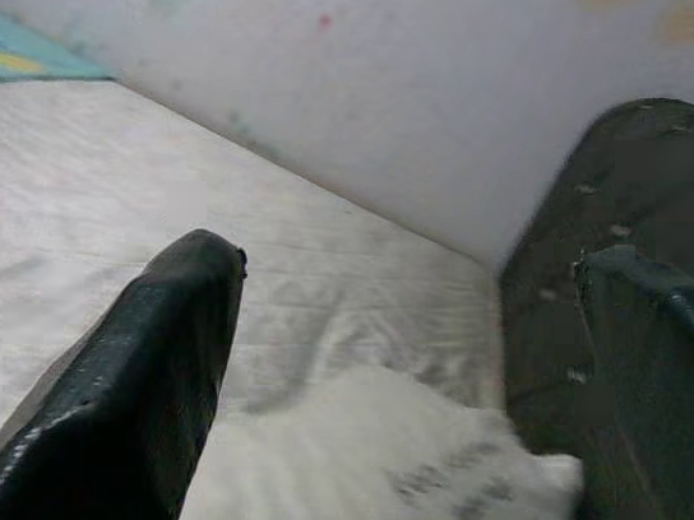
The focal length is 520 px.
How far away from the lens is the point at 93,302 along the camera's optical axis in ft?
2.304

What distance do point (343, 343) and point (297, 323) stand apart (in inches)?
3.13

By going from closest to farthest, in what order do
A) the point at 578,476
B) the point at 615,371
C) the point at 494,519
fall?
the point at 615,371
the point at 494,519
the point at 578,476

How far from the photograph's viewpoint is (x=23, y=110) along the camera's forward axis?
107.1cm

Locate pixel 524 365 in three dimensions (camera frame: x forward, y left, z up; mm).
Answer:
(836, -288, -169)

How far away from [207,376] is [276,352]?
69.1cm

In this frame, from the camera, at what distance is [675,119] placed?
0.813 metres

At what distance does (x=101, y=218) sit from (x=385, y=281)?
1.717 ft

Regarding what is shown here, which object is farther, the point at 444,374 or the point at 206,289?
the point at 444,374

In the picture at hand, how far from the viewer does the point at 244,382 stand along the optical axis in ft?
2.260

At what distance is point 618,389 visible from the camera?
8.8 cm

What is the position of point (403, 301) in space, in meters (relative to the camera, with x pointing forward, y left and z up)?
(1.007, -0.111, -0.079)

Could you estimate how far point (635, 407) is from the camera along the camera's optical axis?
81 mm

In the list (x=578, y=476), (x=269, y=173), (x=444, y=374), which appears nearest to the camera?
(x=578, y=476)

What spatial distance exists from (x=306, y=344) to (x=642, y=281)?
2.421ft

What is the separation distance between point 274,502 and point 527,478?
25.6cm

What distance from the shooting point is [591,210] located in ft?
2.898

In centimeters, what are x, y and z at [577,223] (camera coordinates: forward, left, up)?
(91.0, -41.2, 6.5)

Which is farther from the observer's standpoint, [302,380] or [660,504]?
[302,380]

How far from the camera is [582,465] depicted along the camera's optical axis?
0.555 metres

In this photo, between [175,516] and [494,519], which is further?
[494,519]

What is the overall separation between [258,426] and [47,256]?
462 millimetres

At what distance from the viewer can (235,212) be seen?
3.457ft
